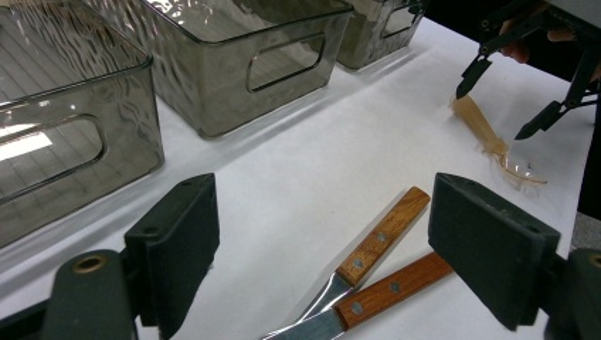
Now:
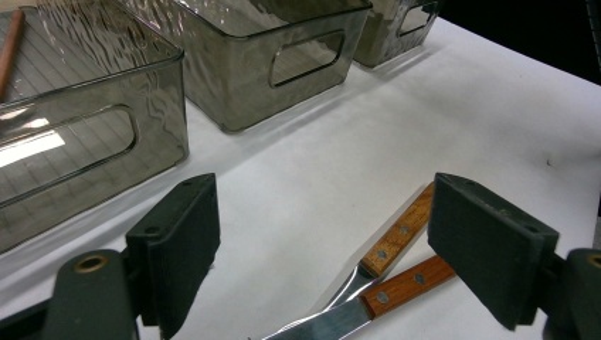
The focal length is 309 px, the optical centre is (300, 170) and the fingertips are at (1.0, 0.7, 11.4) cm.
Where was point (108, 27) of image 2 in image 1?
[79, 30]
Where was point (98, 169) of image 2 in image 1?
[67, 178]
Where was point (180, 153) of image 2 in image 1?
[156, 160]
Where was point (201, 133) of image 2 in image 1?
[178, 139]
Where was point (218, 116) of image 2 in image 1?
[196, 122]
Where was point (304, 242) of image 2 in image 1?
[280, 251]
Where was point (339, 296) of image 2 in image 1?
[313, 307]
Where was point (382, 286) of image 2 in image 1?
[356, 297]
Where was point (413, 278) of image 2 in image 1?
[388, 287]
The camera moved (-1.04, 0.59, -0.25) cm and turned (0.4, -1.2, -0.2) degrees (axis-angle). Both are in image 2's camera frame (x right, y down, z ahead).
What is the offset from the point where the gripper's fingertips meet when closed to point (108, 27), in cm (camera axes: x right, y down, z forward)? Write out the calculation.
Same point in image 1: (79, 30)
Lens distortion: small
Without the rotation = (79, 30) rotated by (-0.4, 1.2, 0.2) degrees = (90, 34)
Shift in x = 90 - 108 = -18 px
Pixels from centre = 90 - 300 = -210 px
Depth = (focal length · move right - pixels from centre · move ahead) / shift = (309 · (-1.04) - (-210) · (-0.25)) / (-18) = (-321.36 - 52.5) / (-18) = -373.86 / (-18) = 20.8 cm
Right of the camera ≈ -13.1 cm
Down from the camera ≈ -9.8 cm
Offset = (right, down, depth) - fingertips = (-13.1, -9.8, 20.8) - (1.0, 0.7, 11.4) = (-14.1, -10.5, 9.4) cm
Between the fingers? no
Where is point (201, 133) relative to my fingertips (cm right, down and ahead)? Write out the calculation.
Same point in image 1: (178, 139)
Lens distortion: small, but the point shifts too little to triangulate reliably
Depth by eye ≈ 22.7 cm
Right of the camera = (x - centre x) · depth / focal length = (201 - 300) · 22.7 / 309 = -7.3 cm
Down from the camera = (y - centre y) · depth / focal length = (133 - 170) · 22.7 / 309 = -2.7 cm
Offset = (right, down, depth) - fingertips = (-7.3, -2.7, 22.7) - (1.0, 0.7, 11.4) = (-8.3, -3.4, 11.3) cm
Between the fingers? no
